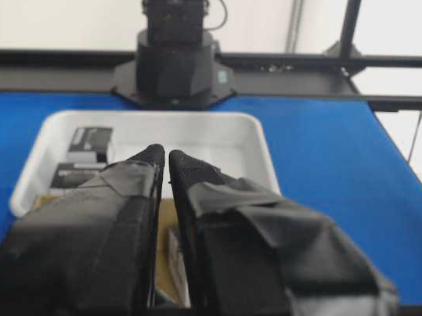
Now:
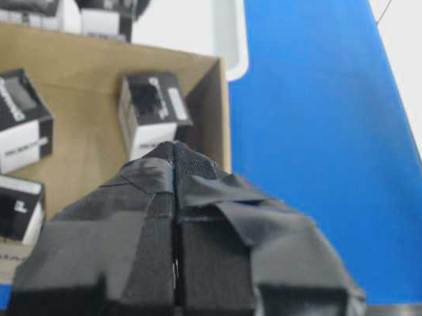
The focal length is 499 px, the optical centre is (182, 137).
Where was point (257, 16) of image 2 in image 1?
[286, 164]
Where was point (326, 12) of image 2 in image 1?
[349, 150]
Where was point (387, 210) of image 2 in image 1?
out of view
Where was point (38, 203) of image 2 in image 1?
out of view
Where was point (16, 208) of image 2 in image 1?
out of view
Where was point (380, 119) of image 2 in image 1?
out of view
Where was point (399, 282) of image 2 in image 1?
out of view
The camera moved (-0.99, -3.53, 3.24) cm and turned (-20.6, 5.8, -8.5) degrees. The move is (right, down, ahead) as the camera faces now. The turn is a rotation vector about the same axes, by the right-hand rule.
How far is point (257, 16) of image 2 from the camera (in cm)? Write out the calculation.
Match in image 1: (286, 164)
Lens distortion: small
Without the rotation = (286, 164) rotated by (20.6, -5.8, 8.5) degrees = (245, -7)
Parallax in y = -7 − 16 = -23 px
Pixels from centre = -7 − 137 = -144 px
Depth = (focal length × move down − pixels from centre × move ahead) / parallax = (499 × (-3.53) − (-144) × 3.24) / (-23) = (-1761.47 − (-466.56)) / (-23) = -1294.91 / (-23) = 56.3 cm
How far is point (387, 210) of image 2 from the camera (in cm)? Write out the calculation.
Match in image 1: out of view, so can't triangulate
Depth by eye ≈ 44.0 cm
